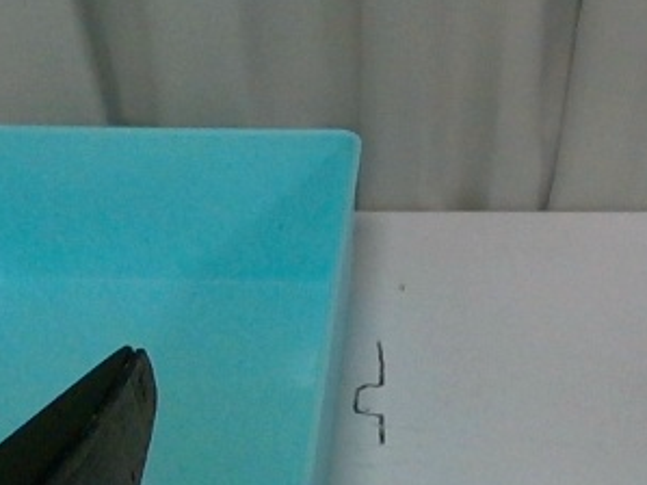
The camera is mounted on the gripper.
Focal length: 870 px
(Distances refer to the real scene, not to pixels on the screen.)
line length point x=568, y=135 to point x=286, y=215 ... 185 millimeters
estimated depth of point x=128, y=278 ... 538 millimeters
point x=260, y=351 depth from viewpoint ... 482 millimeters
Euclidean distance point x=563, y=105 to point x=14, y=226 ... 338 millimeters
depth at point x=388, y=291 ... 517 millimeters
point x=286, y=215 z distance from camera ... 499 millimeters
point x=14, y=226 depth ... 526 millimeters
